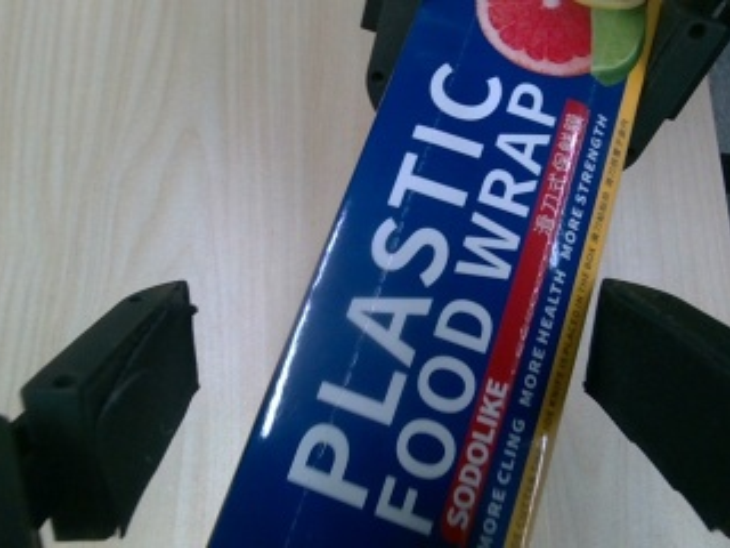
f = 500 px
Query: What's the z-distance of the box at 430,318 from the camera in mm?
Result: 91
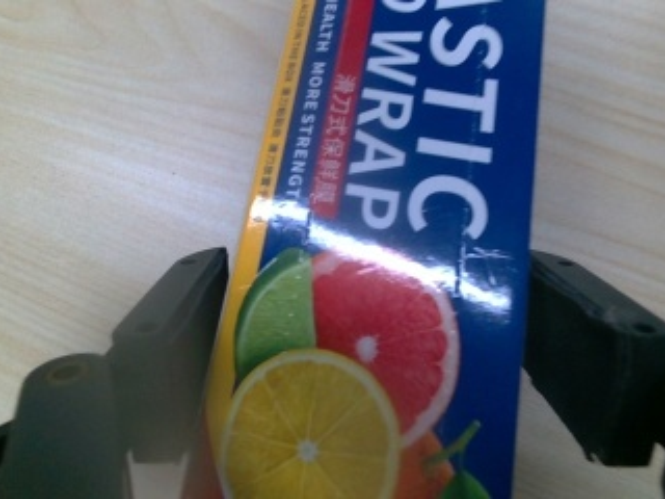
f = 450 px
Query: What's the z-distance of the box at 410,156 from the camera in mm?
Result: 82
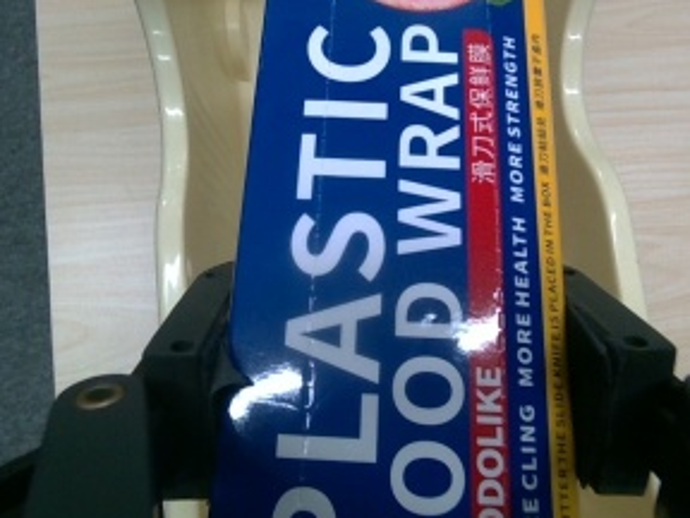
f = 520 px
Query: What's the z-distance of the box at 391,253 from the camera in mm?
Result: 83
